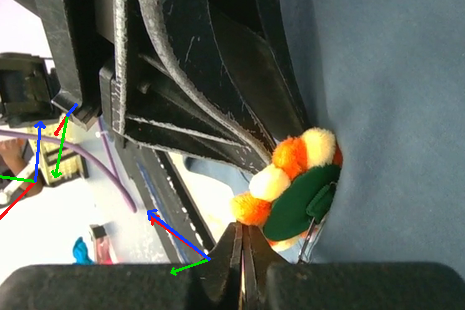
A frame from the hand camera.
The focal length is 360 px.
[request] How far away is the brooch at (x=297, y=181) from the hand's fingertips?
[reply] 2.9 centimeters
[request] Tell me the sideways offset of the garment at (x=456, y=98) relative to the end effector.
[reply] right 7.0 centimeters
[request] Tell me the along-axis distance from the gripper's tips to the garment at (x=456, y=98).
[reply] 1.0 centimeters
